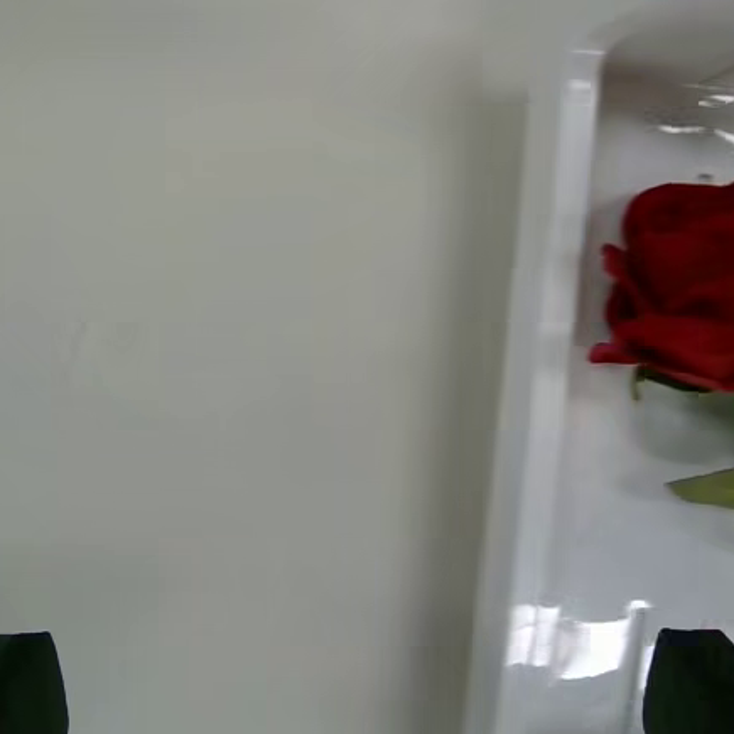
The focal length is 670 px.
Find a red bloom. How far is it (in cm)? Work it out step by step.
Pixel: (684, 282)
Edges: (671, 184), (671, 377)
Size in the image = 377 - 184 = 193 px
Physical size ≈ 6.4 cm
Depth = focal length · physical size / size in the image = 670 · 6.4 / 193 = 22.2 cm
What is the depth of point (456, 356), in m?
0.257
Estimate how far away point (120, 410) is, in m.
0.249
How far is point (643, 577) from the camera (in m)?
0.272
